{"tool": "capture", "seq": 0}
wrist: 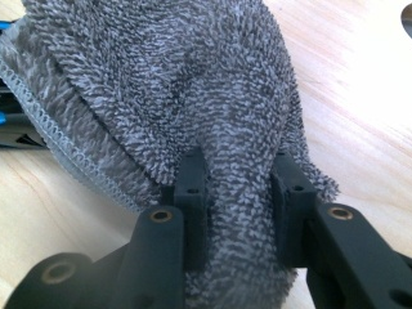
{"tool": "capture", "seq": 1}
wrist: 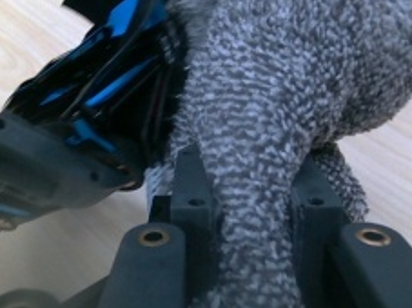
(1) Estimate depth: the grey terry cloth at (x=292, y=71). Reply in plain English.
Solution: Somewhere near 8.6 cm.
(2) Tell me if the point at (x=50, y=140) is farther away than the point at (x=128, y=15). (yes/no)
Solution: No
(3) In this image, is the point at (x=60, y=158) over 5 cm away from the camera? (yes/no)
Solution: Yes
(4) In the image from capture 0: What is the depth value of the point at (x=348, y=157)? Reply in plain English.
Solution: About 15.7 cm from the camera.
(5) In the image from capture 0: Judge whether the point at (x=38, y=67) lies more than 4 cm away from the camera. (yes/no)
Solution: Yes
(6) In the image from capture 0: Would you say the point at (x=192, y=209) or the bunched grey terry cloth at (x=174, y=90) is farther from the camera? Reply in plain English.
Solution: The bunched grey terry cloth at (x=174, y=90) is further.
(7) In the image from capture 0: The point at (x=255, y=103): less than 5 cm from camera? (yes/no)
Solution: No
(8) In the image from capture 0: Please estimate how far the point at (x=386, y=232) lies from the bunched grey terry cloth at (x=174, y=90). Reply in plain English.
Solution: Roughly 13.0 cm.
